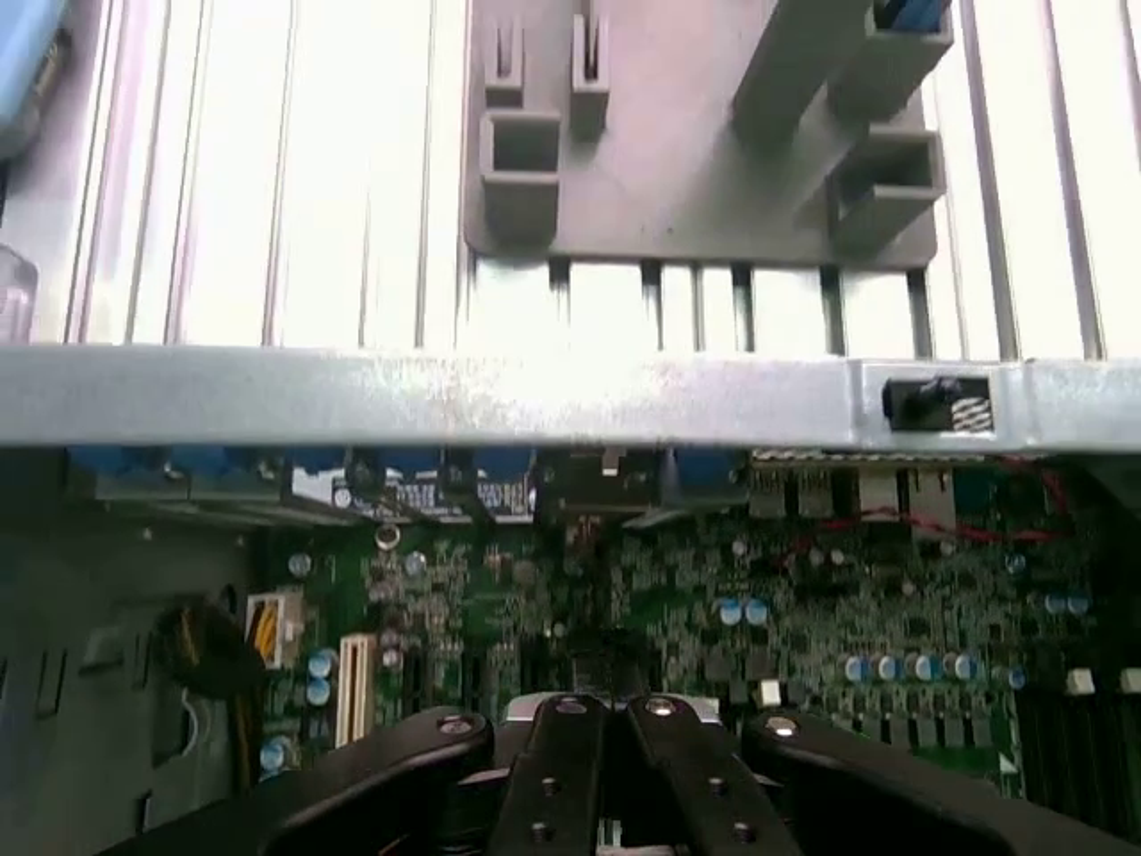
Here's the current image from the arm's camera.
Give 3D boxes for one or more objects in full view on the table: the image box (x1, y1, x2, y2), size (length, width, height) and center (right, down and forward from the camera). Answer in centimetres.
1. gray plastic fixture: [480, 109, 562, 246]; [3.5, 2.9, 4.6]; [-1.9, -9.7, 28.2] cm
2. gray plastic fixture: [829, 125, 945, 257]; [3.5, 3.3, 4.6]; [12.7, -9.5, 29.1] cm
3. gray plastic fixture: [570, 14, 610, 139]; [4.3, 1.5, 3.3]; [0.8, -15.0, 30.1] cm

